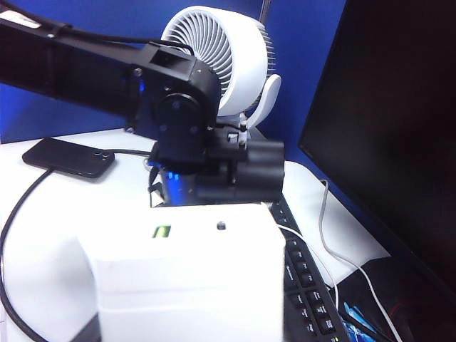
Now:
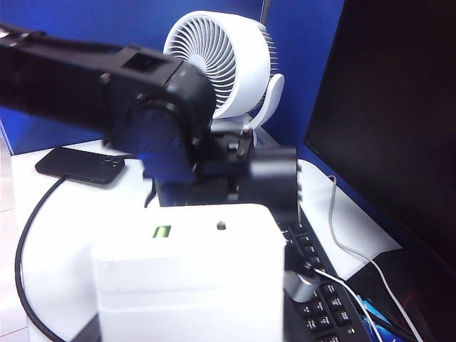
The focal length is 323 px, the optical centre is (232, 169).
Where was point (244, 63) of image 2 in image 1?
[241, 61]
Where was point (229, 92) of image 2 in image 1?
[224, 90]
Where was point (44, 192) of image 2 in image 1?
[30, 184]
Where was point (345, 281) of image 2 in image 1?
[332, 287]
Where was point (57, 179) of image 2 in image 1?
[44, 170]
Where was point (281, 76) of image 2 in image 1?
[277, 77]
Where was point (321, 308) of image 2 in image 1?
[306, 315]
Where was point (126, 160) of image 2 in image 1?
[116, 154]
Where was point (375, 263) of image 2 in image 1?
[363, 270]
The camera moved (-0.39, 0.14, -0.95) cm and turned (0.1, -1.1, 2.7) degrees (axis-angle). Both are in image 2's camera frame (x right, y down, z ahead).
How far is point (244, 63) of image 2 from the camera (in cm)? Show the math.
Same point in image 1: (241, 61)
Lens distortion: small
Corrected for the turn = (241, 61) rotated by (-0.1, 1.1, -2.7) degrees = (242, 61)
Shift in x = 242 - 244 = -2 px, too small to triangulate
Depth ~ 56.6 cm
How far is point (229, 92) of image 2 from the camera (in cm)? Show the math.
Same point in image 1: (224, 90)
Lens distortion: small
Corrected for the turn = (224, 90) rotated by (-0.1, 1.1, -2.7) degrees = (227, 91)
Shift in x = 227 - 229 = -2 px, too small to triangulate
Depth ~ 59.1 cm
